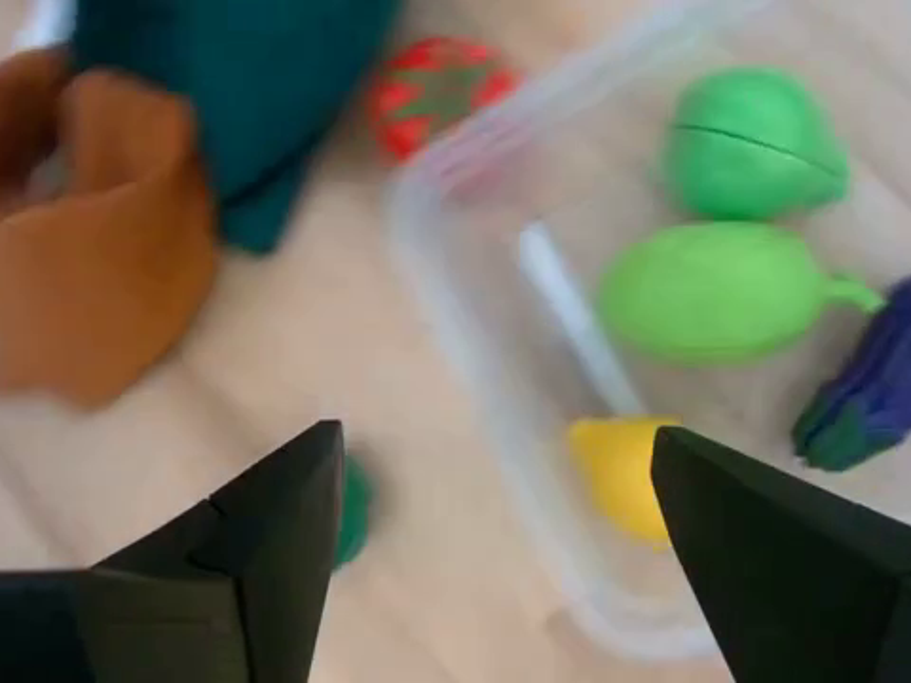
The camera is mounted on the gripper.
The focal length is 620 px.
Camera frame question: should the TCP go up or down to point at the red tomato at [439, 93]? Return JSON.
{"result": "up"}
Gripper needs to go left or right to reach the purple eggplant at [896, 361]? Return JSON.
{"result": "right"}
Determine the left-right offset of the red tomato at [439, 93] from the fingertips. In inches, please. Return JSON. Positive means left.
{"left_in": 0.4}
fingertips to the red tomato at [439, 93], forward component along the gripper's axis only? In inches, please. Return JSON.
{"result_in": 5.6}
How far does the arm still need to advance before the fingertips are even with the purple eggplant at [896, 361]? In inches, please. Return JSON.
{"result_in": 3.2}
